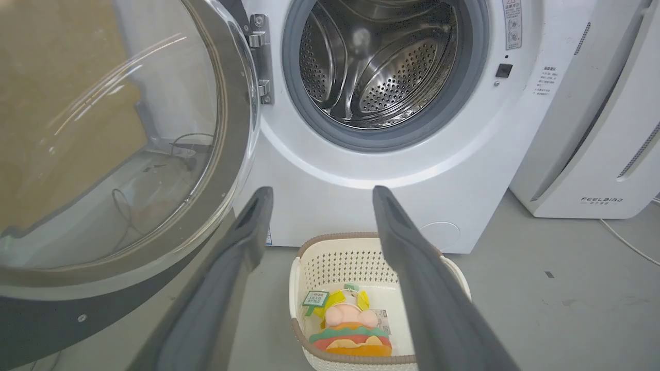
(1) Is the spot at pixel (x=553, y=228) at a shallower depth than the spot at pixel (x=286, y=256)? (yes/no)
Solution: no
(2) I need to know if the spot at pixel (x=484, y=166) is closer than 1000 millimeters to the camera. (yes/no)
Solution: yes
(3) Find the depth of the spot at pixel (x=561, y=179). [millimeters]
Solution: 717
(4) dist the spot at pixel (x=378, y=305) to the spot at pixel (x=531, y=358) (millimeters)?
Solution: 317
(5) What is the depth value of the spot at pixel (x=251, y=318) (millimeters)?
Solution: 540
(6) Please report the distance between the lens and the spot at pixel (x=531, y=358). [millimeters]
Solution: 477
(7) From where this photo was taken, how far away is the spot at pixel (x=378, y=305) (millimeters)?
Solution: 561
